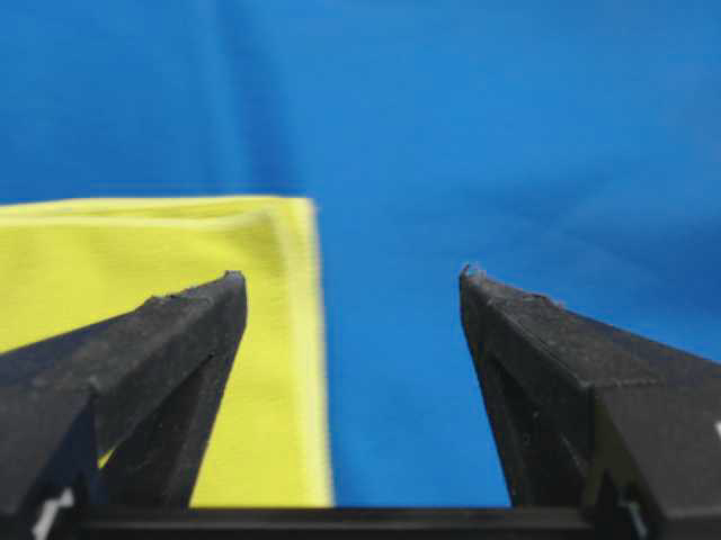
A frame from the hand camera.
distance camera to the narrow stitched hem at pixel [304, 338]:
0.244 m
real distance pixel [402, 38] to the narrow stitched hem at pixel [304, 338]:
0.133 m
pixel [562, 255] range from camera:
0.261 m
larger camera distance pixel [402, 38] or pixel [73, 408]:
pixel [402, 38]
camera-to-pixel [450, 199] distance:
0.266 m
